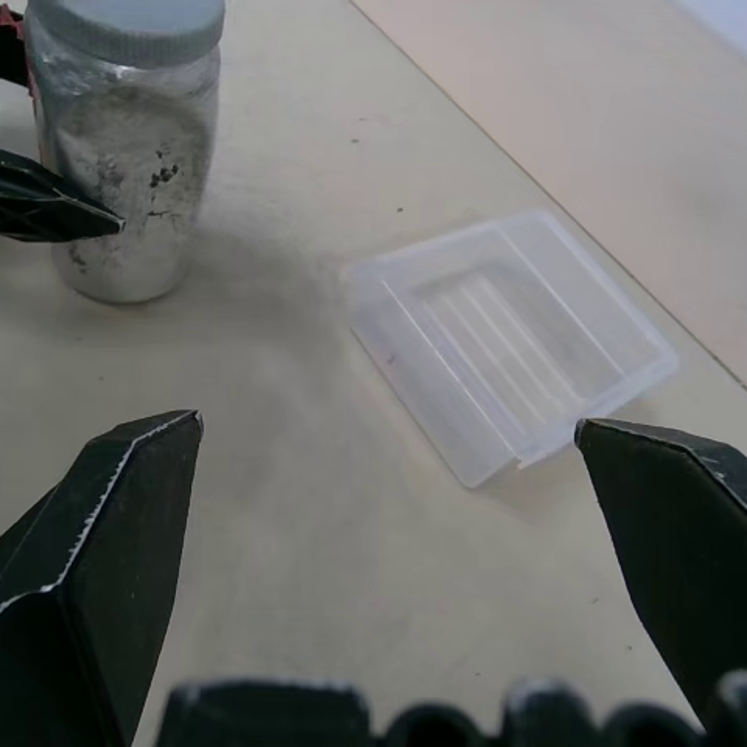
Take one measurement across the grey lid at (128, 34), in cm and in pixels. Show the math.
Actual span ≈ 4.2 cm
Endpoints: (55, 34), (220, 34)
Span in pixels = 220 - 55 = 165 px
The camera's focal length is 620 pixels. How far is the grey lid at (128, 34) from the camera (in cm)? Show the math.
Distance = focal length * actual span / span in pixels = 620 * 4.2 / 165 = 15.8 cm
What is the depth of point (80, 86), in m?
0.16
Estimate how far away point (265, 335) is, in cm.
23.2
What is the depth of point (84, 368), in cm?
20.0
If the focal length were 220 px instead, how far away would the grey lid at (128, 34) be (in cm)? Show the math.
Distance = focal length * actual span / span in pixels = 220 * 4.2 / 165 = 5.6 cm
